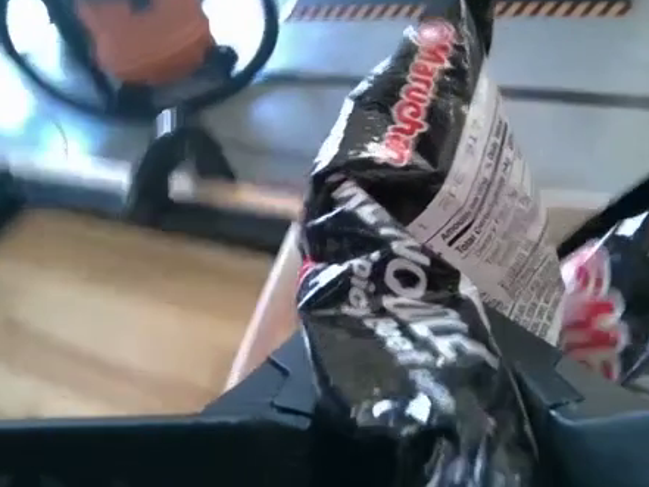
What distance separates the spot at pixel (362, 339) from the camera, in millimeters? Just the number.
69
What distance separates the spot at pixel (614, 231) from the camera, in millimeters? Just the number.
105
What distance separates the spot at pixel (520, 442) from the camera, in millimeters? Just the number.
63
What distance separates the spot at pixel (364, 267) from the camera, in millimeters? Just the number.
76
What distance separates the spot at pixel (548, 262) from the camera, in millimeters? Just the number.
106
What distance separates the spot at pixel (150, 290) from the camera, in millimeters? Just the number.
267
